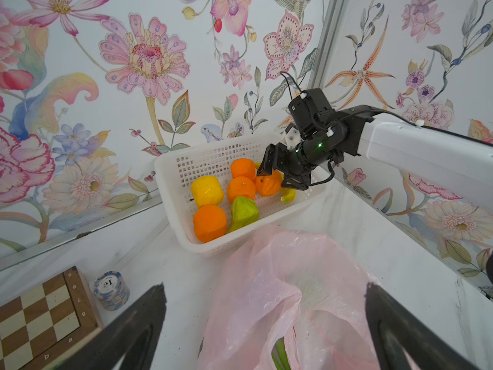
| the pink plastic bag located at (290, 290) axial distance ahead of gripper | 122 mm |
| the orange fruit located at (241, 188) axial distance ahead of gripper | 374 mm |
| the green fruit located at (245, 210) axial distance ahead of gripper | 305 mm |
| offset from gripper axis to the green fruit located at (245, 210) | left: 44 mm; down: 164 mm |
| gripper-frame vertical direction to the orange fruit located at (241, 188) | down |
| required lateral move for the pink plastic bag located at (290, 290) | right |
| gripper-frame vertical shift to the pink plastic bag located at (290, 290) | down: 159 mm |
